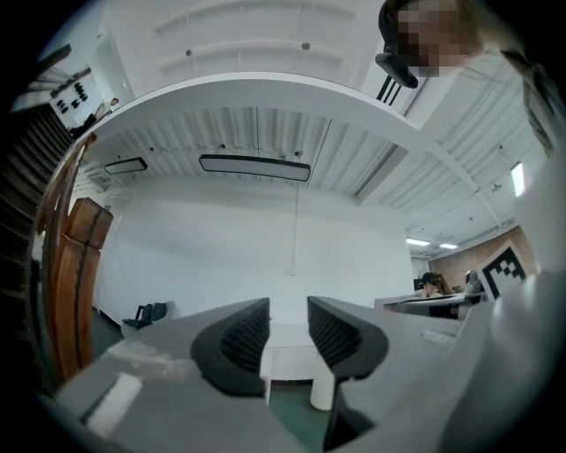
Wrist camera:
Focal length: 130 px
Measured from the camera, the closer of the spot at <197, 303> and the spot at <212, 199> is the spot at <197, 303>.
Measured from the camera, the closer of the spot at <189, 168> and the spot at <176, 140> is the spot at <176, 140>.
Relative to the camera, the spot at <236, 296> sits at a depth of 1.3 m.
